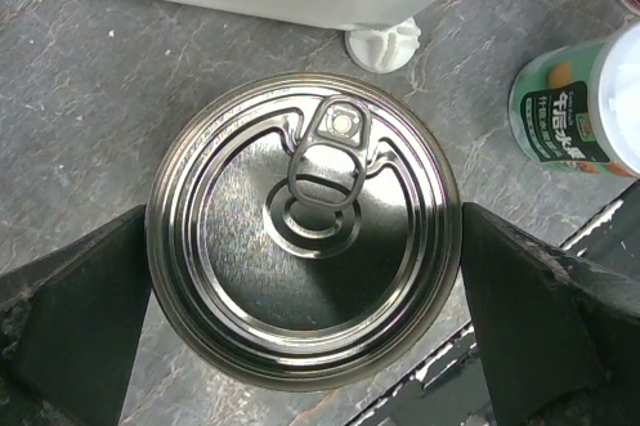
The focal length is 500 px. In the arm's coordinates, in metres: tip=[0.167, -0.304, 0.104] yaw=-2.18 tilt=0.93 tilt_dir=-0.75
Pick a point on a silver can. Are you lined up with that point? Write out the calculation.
Silver can: pixel (304, 209)
Going straight down, the gripper lands at: (306, 215)
Error right in the picture ≈ -0.004 m
Error up in the picture ≈ 0.004 m
Picture right, in the arm's axes = (cos(yaw), sin(yaw)) = (cos(-2.18), sin(-2.18)) = (-0.572, -0.820)
Picture up, in the arm's axes = (-sin(yaw), cos(yaw)) = (0.820, -0.572)
Move = error right * picture right + error up * picture up = -0.004 * (-0.572, -0.820) + 0.004 * (0.820, -0.572) = (0.006, 0.001) m
Target = tip + move = (0.167, -0.304) + (0.006, 0.001) = (0.173, -0.303) m
Distance to move = sqrt(0.006^2 + 0.001^2) = 0.006 m
Lined up (within 0.02 m)? 0.006 < 0.02, so yes
